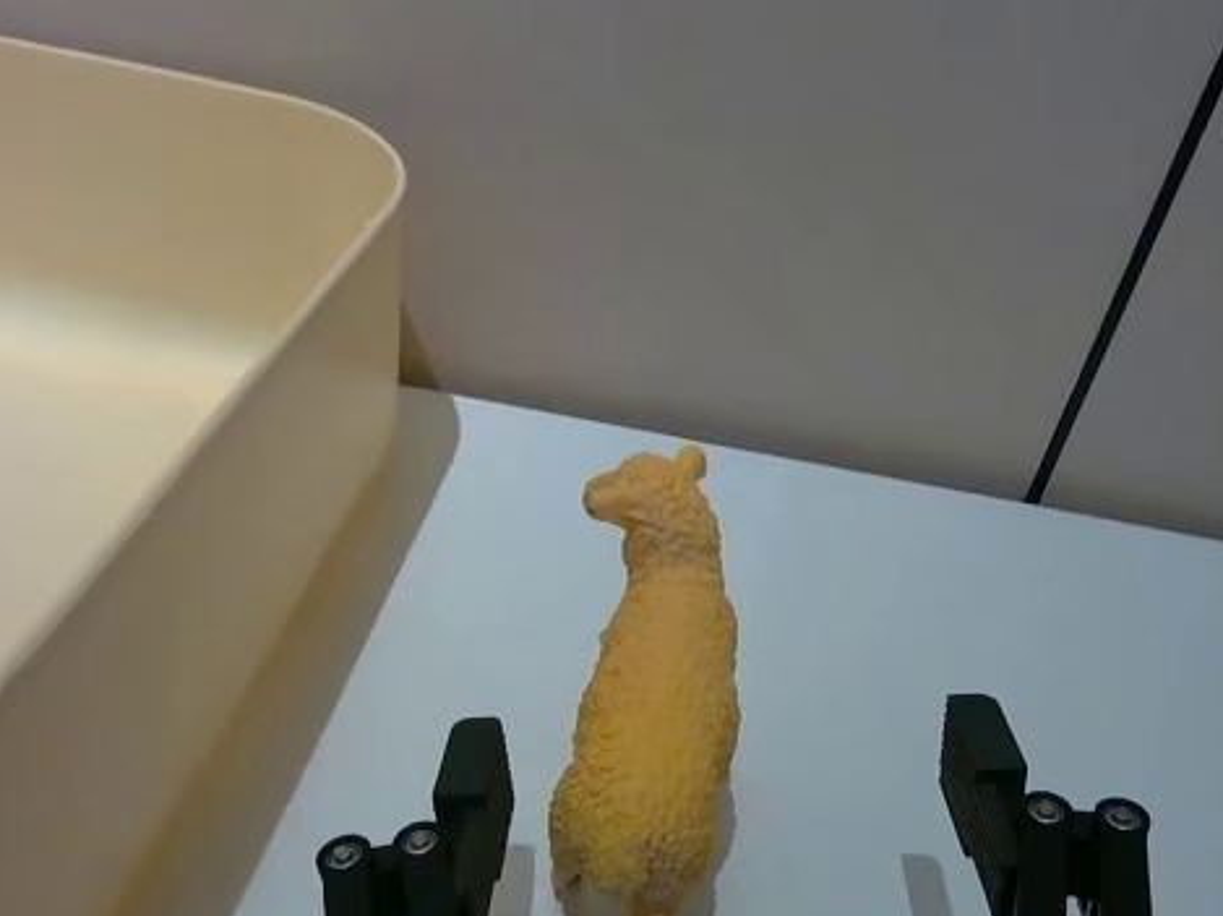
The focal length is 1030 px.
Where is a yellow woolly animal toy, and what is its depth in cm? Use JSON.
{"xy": [653, 679], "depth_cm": 17.7}
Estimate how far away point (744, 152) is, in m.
0.282
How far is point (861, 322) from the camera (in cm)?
31.1
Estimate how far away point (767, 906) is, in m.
0.216
